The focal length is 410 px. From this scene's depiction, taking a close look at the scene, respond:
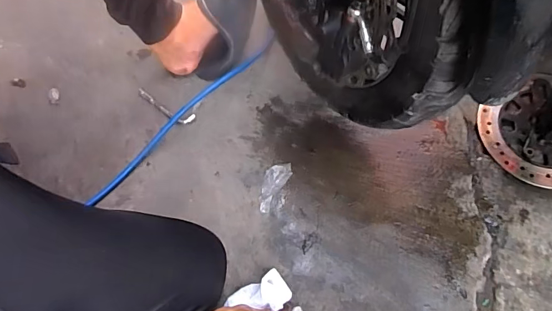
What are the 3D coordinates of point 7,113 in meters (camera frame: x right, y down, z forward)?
(-0.478, -0.074, 0.736)

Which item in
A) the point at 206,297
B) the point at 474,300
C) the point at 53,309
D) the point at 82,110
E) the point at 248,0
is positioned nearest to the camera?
the point at 53,309

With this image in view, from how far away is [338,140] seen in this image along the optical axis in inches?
26.99

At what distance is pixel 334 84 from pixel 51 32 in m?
0.59

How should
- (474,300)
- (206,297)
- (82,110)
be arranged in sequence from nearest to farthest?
(206,297)
(474,300)
(82,110)

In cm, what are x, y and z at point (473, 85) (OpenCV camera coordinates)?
(18.3, -6.3, 38.8)

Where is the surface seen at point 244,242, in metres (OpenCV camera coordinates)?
(-0.048, 0.133, 0.611)

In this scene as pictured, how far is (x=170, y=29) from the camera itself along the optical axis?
66.5 cm

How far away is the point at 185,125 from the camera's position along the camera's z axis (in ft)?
2.32

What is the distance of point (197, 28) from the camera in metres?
0.68

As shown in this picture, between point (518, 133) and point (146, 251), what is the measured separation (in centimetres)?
60.5

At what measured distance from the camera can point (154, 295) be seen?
455 millimetres

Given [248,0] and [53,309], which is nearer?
[53,309]

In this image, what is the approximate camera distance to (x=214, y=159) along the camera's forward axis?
0.69 m

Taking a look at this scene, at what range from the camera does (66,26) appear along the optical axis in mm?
826

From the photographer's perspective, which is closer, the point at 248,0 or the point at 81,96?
the point at 248,0

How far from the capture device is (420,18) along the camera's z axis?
1.286ft

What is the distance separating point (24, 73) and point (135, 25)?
0.963 ft

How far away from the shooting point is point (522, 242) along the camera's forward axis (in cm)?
61.1

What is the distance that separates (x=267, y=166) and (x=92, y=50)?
0.42m

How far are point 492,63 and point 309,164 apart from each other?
1.146 feet

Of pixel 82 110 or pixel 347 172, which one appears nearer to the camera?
pixel 347 172

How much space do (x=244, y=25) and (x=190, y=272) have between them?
0.40 m
